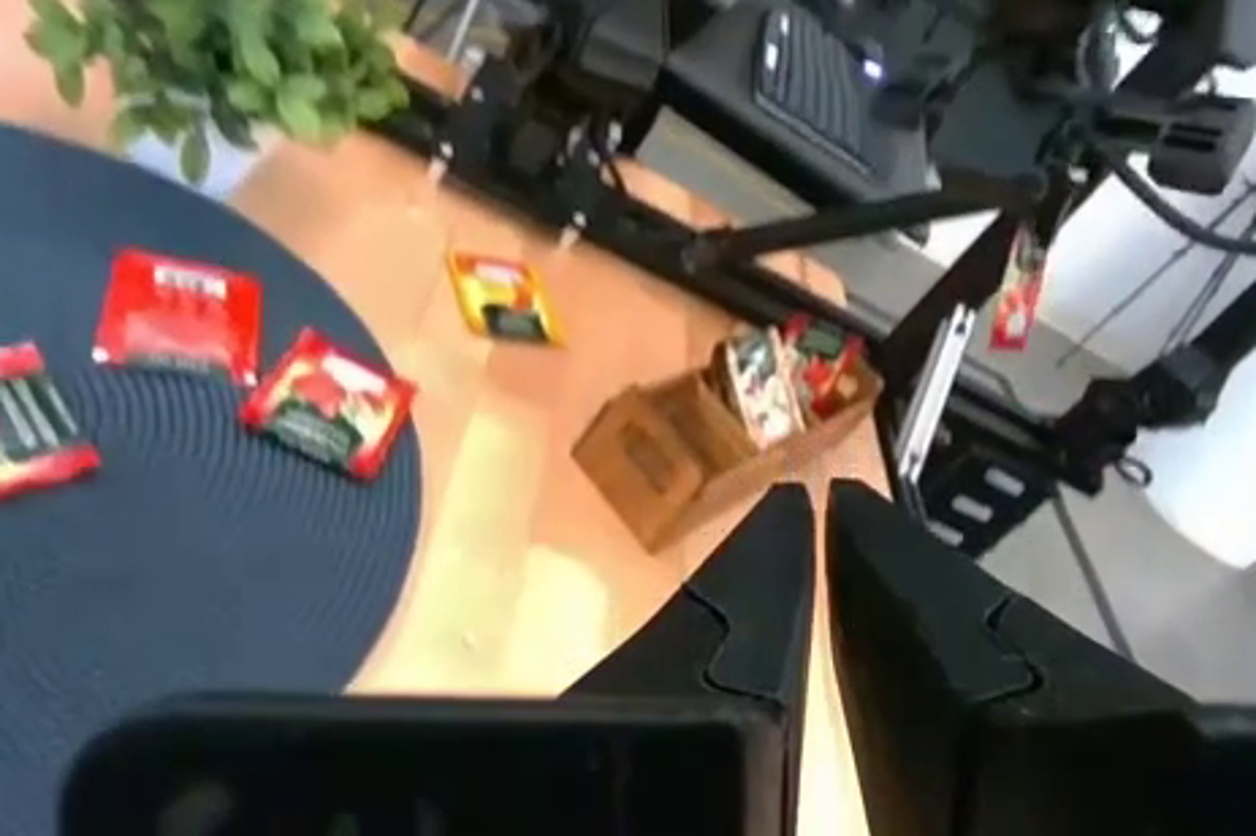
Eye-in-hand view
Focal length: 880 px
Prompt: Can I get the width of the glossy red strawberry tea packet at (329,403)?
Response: about 0.067 m

